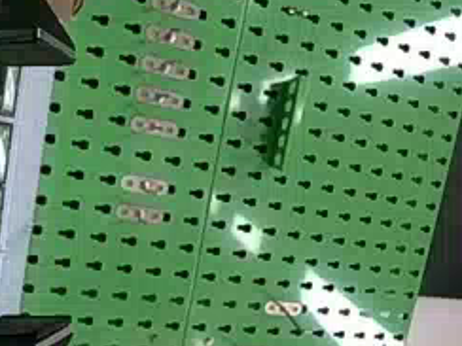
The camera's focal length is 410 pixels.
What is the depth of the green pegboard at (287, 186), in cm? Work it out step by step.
Actual size ≈ 75.0 cm
Edges: (40, 186), (442, 186)
Apparent size = 442 - 40 = 402 px
Depth = focal length * actual size / apparent size = 410 * 75.0 / 402 = 76.5 cm
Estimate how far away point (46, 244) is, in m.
0.655
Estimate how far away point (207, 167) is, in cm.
71.1
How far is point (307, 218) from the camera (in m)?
0.776
